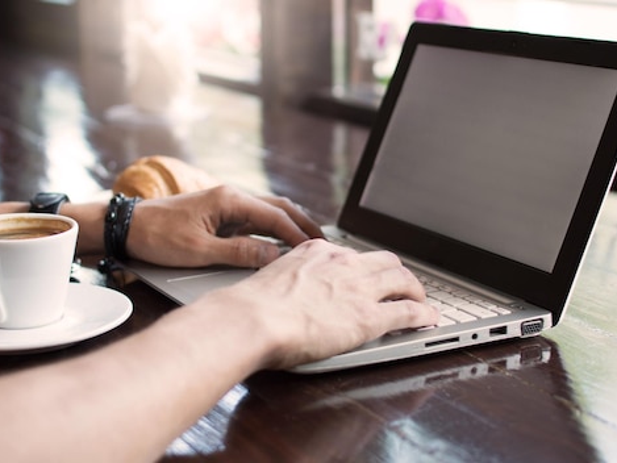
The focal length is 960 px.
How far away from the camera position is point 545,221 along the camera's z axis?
0.83 meters

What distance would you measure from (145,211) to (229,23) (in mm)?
1820

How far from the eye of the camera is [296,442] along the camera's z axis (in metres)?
0.61

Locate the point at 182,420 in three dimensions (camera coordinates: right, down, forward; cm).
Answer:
(-8, 11, 58)

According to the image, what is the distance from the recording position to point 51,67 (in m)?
2.93

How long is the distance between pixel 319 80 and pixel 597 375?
5.34 feet

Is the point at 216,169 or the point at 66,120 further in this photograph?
the point at 66,120

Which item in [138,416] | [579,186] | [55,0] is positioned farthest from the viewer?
[55,0]

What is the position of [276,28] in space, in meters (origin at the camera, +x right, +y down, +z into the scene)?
(-0.08, -0.49, 2.30)

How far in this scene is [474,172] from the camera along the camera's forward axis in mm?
914

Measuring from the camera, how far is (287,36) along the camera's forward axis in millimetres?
2292

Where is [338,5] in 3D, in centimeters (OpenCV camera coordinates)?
(7, -53, 227)

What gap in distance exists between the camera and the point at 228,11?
266 cm

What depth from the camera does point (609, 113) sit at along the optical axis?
802 mm

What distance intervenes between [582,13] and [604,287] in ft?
2.82

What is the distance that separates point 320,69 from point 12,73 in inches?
41.6

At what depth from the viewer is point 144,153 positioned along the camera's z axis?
1.66m

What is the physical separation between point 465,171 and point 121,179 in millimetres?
412

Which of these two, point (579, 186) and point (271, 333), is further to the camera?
point (579, 186)

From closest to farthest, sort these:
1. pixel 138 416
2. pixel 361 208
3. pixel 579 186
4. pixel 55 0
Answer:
pixel 138 416 → pixel 579 186 → pixel 361 208 → pixel 55 0

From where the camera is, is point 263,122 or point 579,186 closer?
point 579,186

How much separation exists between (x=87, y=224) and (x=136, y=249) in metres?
0.08

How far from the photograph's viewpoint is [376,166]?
1016 mm
